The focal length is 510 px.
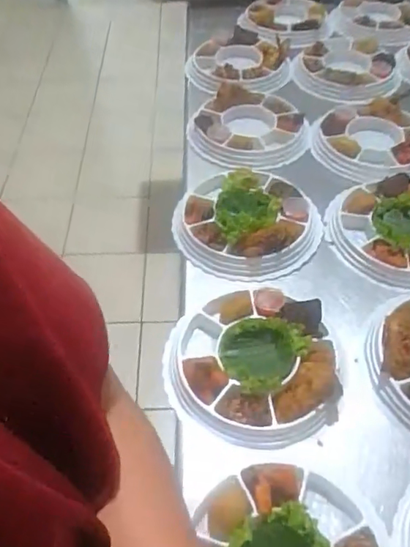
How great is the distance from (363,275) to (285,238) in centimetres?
12.4

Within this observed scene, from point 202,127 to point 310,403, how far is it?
57.3 cm

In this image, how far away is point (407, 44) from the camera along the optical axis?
3.699 feet

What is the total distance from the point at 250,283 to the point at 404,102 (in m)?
0.52

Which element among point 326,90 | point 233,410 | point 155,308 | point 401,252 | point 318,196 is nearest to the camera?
point 233,410

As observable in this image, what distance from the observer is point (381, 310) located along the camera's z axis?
2.278 ft

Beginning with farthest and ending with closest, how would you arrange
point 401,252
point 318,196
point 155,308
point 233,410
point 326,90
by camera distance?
point 155,308 → point 326,90 → point 318,196 → point 401,252 → point 233,410

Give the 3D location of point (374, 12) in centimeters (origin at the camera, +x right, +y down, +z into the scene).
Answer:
(41.5, -63.8, 123.6)

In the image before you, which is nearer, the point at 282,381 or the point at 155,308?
the point at 282,381

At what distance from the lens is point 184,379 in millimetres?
604

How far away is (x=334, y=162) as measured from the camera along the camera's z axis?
34.86 inches

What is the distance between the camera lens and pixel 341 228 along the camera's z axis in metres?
0.79

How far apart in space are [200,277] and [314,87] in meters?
0.56

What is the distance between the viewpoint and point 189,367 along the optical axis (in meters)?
0.60

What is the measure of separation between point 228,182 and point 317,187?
170 mm

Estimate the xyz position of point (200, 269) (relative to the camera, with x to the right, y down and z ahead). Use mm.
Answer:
(-7, -6, 745)

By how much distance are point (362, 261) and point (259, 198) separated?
18.7 centimetres

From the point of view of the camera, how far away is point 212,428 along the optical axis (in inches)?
22.84

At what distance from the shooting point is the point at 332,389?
0.59 m

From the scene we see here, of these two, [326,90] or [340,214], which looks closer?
[340,214]

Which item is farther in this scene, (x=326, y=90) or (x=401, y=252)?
(x=326, y=90)

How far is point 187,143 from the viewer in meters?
0.95

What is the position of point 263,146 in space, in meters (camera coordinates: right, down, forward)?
(0.107, -0.232, 0.919)
